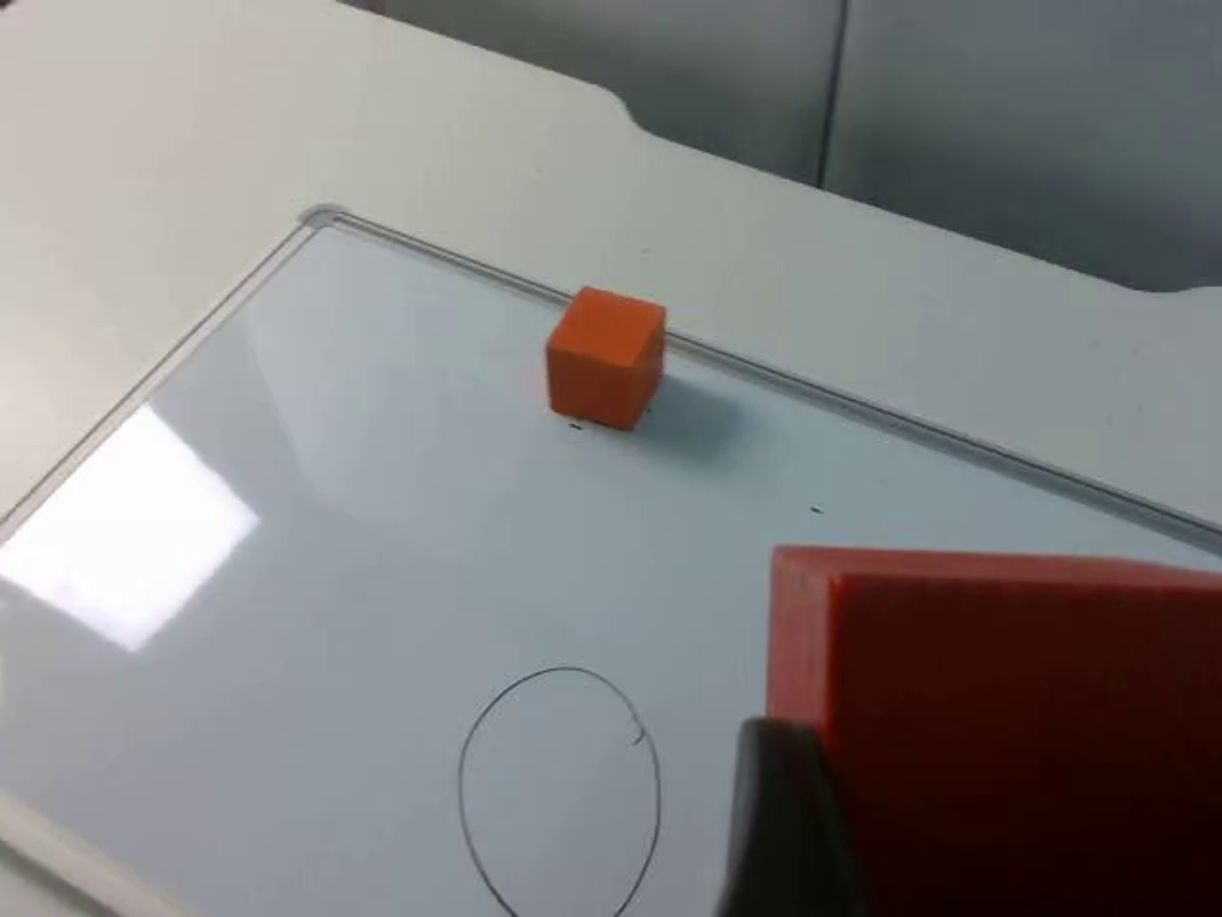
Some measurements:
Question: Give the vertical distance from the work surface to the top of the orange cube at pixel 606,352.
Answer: 0.058 m.

